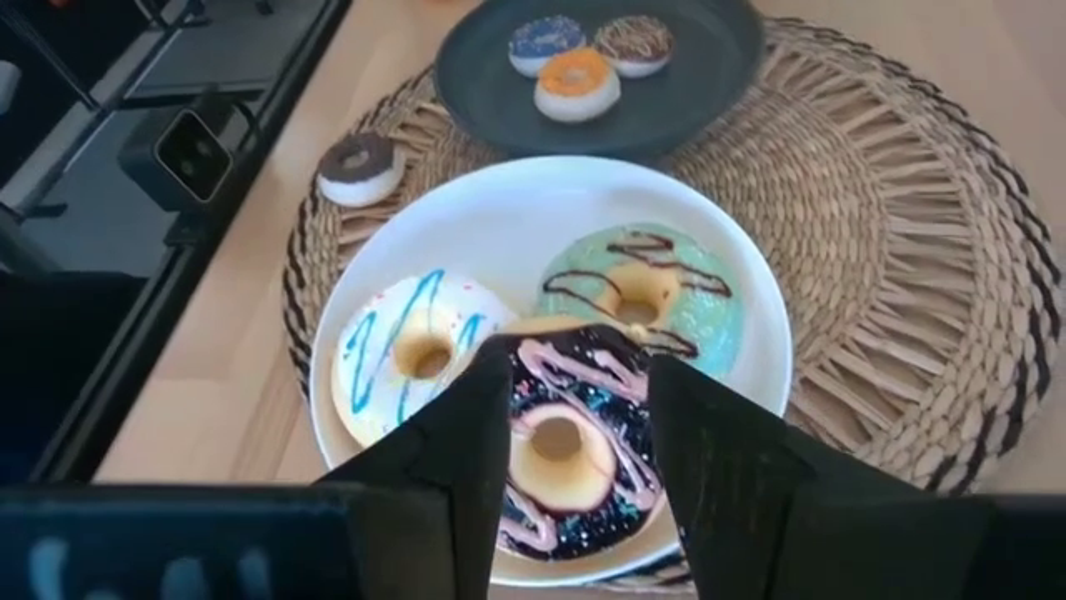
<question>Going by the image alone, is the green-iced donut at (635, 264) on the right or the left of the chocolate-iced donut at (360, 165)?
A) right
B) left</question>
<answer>A)</answer>
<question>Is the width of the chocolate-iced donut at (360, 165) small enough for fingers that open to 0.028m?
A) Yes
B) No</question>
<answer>B)</answer>
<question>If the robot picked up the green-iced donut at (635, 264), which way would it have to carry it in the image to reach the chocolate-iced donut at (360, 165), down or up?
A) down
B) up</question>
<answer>B)</answer>
